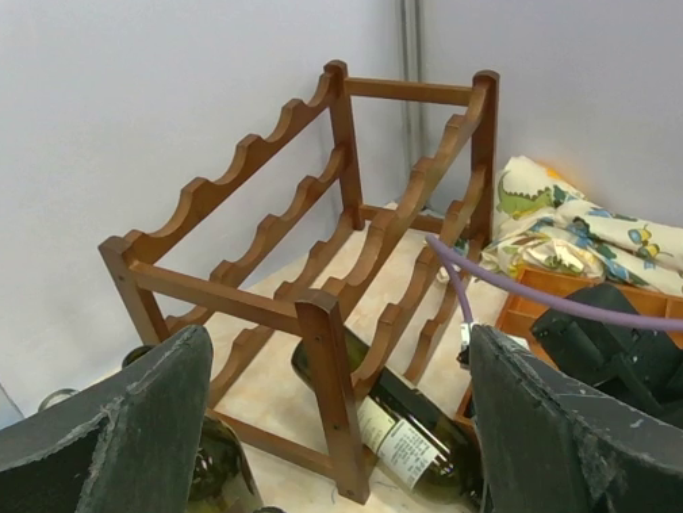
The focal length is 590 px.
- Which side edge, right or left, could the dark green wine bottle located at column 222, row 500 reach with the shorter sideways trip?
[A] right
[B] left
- B
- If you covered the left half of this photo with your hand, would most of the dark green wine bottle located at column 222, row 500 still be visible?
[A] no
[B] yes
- A
